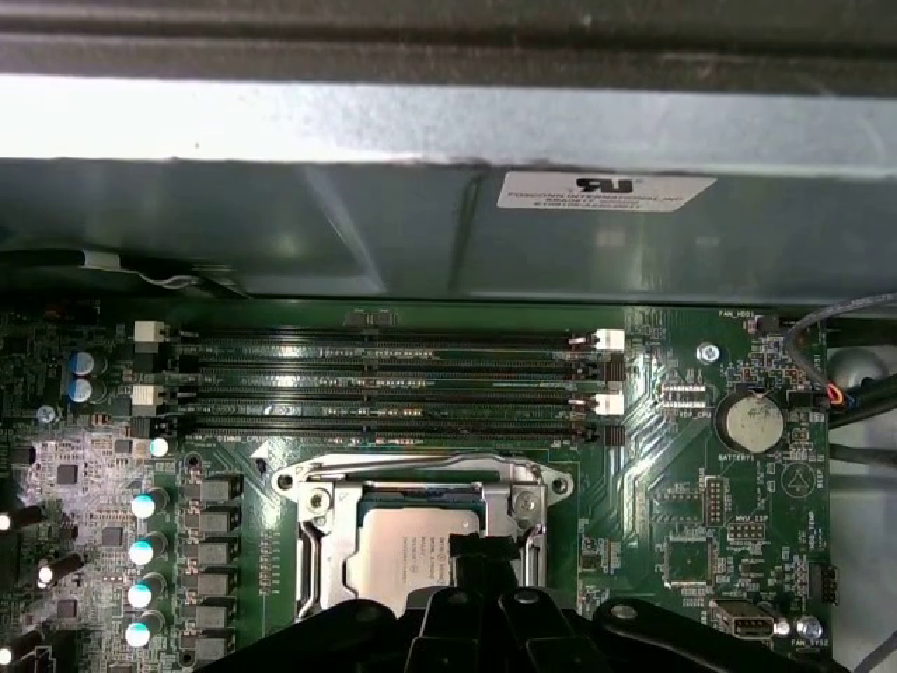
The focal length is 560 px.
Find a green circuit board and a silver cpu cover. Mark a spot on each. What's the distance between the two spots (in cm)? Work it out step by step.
Green circuit board: at (677, 519), depth: about 19.1 cm
Silver cpu cover: at (379, 515), depth: about 18.2 cm
Gap across the image: about 10.3 cm
Depth gap = 19.1 - 18.2 = 0.9 cm
Straight-line distance = sqrt(gap across the image^2 + depth gap^2) = sqrt(10.3^2 + 0.9^2) = 10.3 cm
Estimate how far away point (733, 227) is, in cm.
10.3
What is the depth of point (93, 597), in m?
0.186
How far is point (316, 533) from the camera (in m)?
0.185
